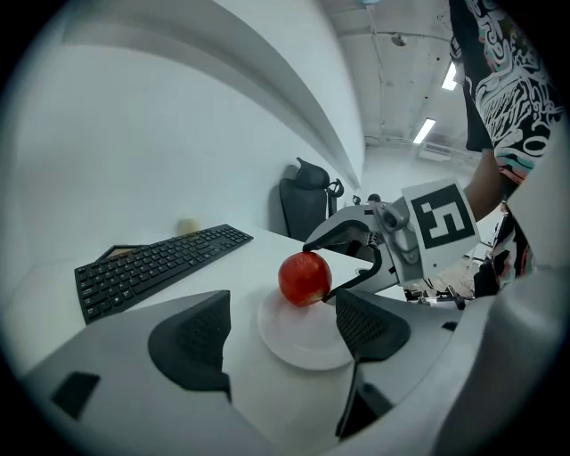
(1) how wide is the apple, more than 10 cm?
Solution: no
